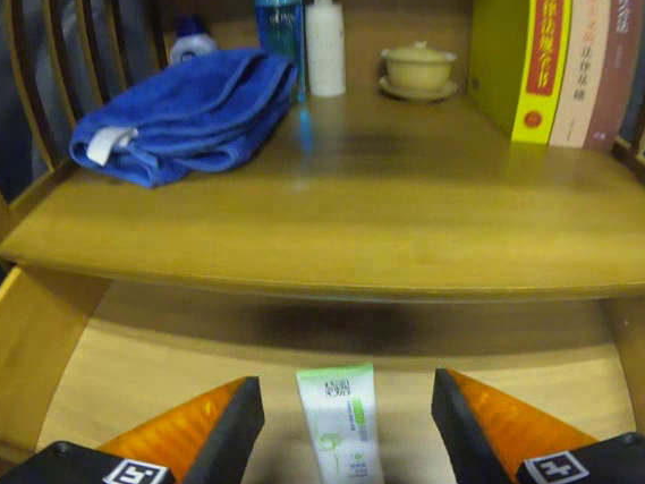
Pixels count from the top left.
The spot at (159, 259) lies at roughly 22 centimetres from the camera.
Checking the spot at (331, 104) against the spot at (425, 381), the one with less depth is the spot at (425, 381).
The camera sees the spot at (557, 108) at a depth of 29 centimetres.
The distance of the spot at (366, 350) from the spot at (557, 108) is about 32 centimetres.
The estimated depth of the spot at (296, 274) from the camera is 20 centimetres.
